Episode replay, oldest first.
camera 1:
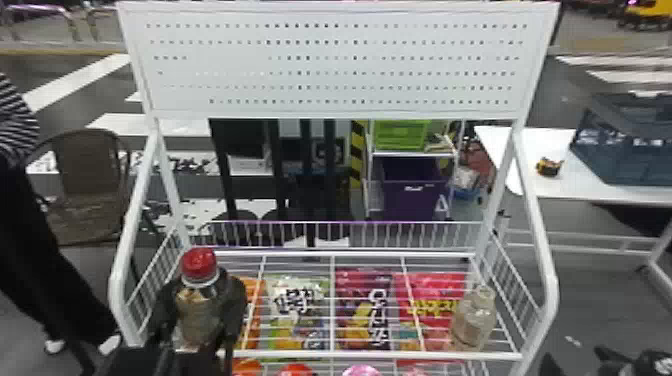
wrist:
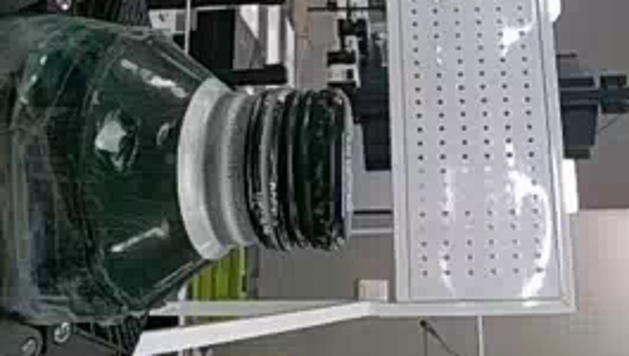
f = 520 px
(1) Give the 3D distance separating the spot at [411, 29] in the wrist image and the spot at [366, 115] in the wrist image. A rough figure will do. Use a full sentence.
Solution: The Euclidean distance from the spot at [411, 29] in the wrist image to the spot at [366, 115] in the wrist image measures 0.9 m.
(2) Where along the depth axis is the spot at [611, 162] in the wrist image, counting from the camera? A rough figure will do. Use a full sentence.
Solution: The depth of the spot at [611, 162] in the wrist image is 2.3 m.
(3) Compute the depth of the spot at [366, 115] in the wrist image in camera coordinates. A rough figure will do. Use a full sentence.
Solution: The image puts the spot at [366, 115] in the wrist image at a depth of 1.5 m.
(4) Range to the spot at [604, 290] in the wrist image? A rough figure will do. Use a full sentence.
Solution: The depth of the spot at [604, 290] in the wrist image is 2.0 m.
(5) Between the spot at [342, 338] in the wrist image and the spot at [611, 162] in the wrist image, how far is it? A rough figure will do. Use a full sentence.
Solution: The real-world distance between the spot at [611, 162] in the wrist image and the spot at [342, 338] in the wrist image is approximately 1.5 m.
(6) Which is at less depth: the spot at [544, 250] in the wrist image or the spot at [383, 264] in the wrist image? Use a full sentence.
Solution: Of the spot at [544, 250] in the wrist image and the spot at [383, 264] in the wrist image, the camera is closer to the spot at [544, 250] in the wrist image.
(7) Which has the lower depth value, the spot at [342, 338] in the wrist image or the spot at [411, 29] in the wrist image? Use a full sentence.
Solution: Between the spot at [342, 338] in the wrist image and the spot at [411, 29] in the wrist image, the one more in the foreground is the spot at [411, 29] in the wrist image.
